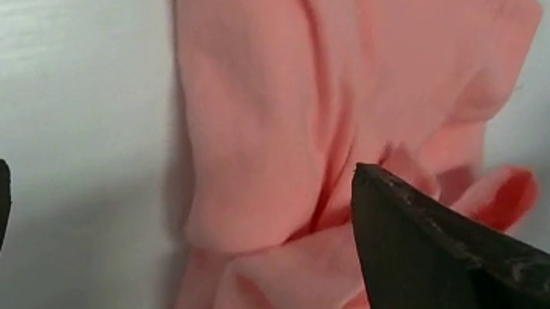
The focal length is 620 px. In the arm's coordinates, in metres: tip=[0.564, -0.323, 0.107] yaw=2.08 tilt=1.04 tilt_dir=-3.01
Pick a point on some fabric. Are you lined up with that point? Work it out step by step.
Fabric: pixel (355, 30)
Going straight down, the gripper lands at: (59, 162)
Gap right in the picture ≈ 0.112 m
Gap up in the picture ≈ 0.053 m
Picture right, in the arm's axes = (cos(yaw), sin(yaw)) = (cos(2.08), sin(2.08)) = (-0.487, 0.873)
Picture up, in the arm's axes = (-sin(yaw), cos(yaw)) = (-0.873, -0.487)
Move = gap right × picture right + gap up × picture up = 0.112 × (-0.487, 0.873) + 0.053 × (-0.873, -0.487) = (-0.101, 0.072) m
Target = tip + move = (0.564, -0.323) + (-0.101, 0.072) = (0.463, -0.251) m
Distance to move = √((-0.101)² + 0.072²) = 0.124 m
Lined up (within 0.02 m)? 0.124 ≥ 0.02, so no
